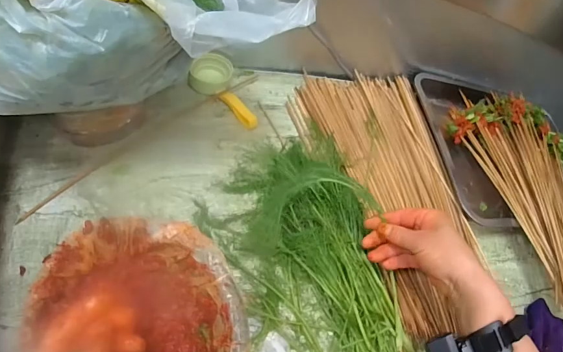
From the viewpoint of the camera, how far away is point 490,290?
331mm

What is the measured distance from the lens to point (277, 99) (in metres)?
0.577

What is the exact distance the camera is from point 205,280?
364mm

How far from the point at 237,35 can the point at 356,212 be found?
0.256 meters

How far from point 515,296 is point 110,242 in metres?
0.560

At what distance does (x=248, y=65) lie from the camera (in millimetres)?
597

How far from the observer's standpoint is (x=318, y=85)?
1.974 ft

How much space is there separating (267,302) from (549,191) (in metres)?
0.478

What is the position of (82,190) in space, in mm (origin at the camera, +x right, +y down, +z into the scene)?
(-237, 7, 436)

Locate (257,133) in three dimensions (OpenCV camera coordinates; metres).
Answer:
(-0.032, -0.057, 0.530)

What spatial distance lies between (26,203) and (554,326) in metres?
0.734

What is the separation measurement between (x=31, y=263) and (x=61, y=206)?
75mm

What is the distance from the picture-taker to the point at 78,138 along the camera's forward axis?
45.4 centimetres

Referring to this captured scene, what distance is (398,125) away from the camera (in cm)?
59.1

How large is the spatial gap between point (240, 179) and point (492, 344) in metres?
0.339

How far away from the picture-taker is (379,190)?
51.7cm

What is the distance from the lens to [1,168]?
1.364 ft

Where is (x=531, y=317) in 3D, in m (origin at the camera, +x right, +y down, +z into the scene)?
(0.369, 0.190, 0.472)
